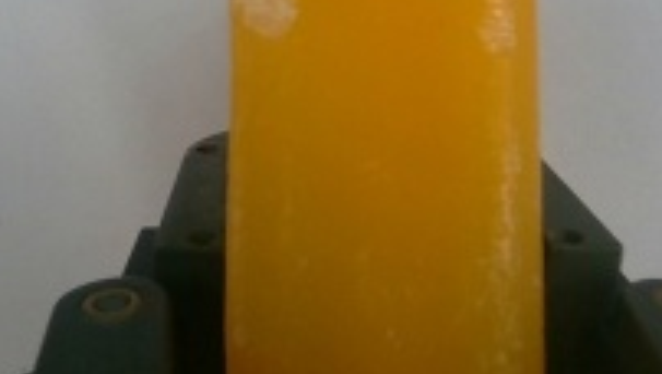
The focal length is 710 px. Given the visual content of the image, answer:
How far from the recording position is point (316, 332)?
7.0 centimetres

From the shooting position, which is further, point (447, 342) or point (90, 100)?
point (90, 100)

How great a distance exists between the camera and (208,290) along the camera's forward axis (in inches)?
3.12

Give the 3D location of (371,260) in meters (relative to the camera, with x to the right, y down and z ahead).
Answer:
(0.004, 0.007, 0.069)

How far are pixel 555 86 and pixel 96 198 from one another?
0.348ft

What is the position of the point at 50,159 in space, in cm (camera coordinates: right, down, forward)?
(-6.1, -0.6, 15.2)

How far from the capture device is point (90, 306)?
0.073 m

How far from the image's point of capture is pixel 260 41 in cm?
7.0

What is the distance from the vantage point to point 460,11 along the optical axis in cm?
6.9

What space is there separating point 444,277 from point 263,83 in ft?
0.084

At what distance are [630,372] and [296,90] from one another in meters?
0.042

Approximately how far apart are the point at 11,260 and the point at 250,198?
101mm

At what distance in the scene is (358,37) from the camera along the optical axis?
0.225ft

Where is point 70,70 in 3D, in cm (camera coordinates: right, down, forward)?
(-5.7, -2.6, 15.2)

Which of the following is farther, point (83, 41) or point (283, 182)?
point (83, 41)

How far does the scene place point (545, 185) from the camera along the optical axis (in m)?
0.093

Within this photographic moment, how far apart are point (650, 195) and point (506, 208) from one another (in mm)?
112

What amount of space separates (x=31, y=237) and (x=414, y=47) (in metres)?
0.113

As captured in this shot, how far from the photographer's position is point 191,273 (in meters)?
0.079

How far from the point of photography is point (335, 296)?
70 millimetres
